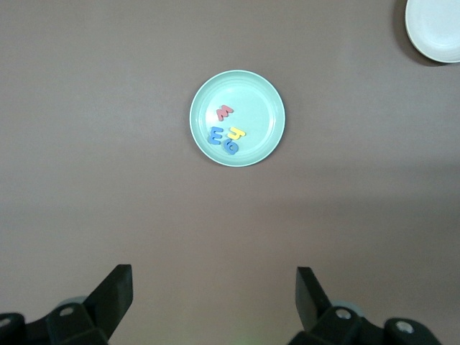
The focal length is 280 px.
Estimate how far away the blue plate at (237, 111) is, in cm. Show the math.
Real size ≈ 19.9 cm
Edge pixels: (237, 70), (237, 166)
Apparent size = 166 - 70 = 96 px
Distance = focal length · real size / apparent size = 280 · 19.9 / 96 = 58.0 cm
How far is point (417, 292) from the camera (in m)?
0.663
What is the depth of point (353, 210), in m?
0.636
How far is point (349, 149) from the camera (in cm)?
61.6
